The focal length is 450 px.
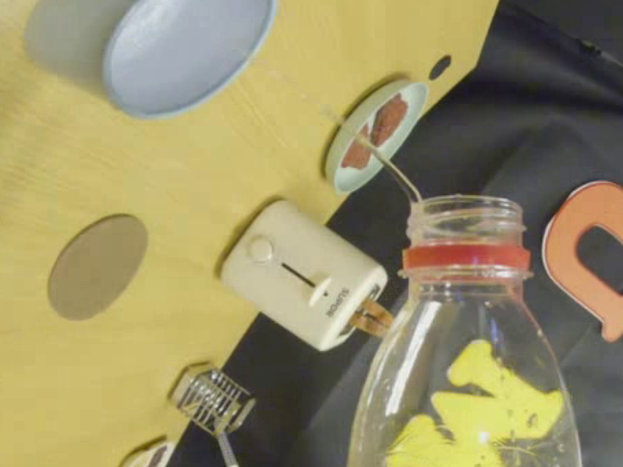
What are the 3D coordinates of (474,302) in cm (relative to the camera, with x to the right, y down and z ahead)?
(3.6, 1.7, 9.3)

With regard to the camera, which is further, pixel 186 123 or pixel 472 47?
pixel 472 47

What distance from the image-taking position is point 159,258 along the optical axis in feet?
1.32

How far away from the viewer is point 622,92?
0.80 metres

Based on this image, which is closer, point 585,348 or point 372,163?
point 372,163

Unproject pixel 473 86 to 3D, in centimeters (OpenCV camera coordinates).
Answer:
(30.6, -36.9, 86.2)

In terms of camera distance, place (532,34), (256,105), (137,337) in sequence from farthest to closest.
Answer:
1. (532,34)
2. (137,337)
3. (256,105)

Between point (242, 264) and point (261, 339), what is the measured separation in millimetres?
401

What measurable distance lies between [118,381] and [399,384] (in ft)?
1.47

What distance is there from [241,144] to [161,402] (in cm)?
43.8

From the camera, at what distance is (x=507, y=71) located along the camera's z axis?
33.47 inches

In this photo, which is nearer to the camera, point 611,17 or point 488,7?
point 488,7

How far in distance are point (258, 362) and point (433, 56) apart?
0.68 meters

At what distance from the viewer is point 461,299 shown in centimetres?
9.4

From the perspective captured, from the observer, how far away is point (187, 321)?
0.54 m

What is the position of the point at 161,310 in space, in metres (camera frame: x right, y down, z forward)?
(-0.164, 0.083, 0.459)

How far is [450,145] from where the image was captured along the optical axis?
84.6 cm

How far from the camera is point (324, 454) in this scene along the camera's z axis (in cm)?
80.1

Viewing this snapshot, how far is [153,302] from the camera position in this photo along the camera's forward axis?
1.429 ft

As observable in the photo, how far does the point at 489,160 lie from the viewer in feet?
2.73

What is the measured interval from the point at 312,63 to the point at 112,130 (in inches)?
7.77

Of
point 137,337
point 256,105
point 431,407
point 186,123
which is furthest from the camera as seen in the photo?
point 137,337

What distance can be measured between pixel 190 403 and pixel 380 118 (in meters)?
0.52
